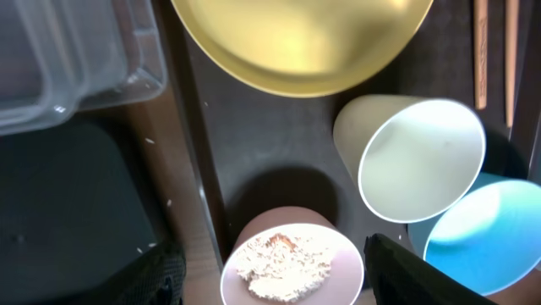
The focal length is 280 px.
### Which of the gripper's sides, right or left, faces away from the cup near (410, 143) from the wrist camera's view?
Left.

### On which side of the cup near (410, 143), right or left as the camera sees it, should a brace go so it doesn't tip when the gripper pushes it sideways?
Right.

